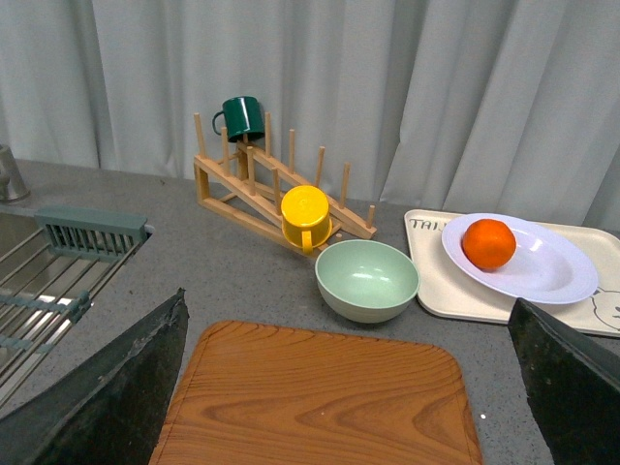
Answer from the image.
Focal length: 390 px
[request] What's the orange's width, in cm? Format: JSON
[reply] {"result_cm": 7.7}
